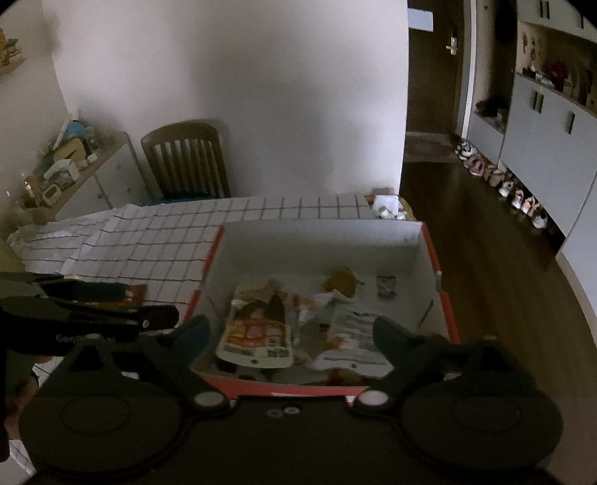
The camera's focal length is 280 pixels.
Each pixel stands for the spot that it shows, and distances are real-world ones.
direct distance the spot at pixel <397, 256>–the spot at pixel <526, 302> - 131.6 centimetres
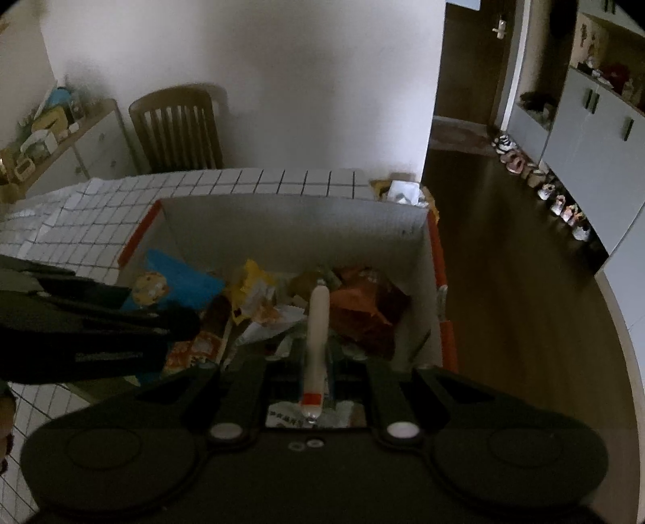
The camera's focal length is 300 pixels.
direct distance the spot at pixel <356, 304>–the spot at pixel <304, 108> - 95.9 centimetres
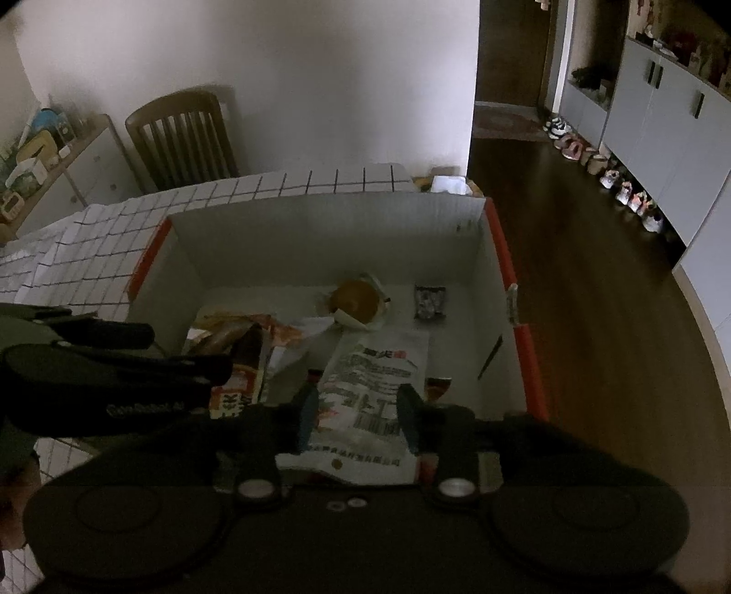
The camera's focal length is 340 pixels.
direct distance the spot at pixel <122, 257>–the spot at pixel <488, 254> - 46.7 centimetres
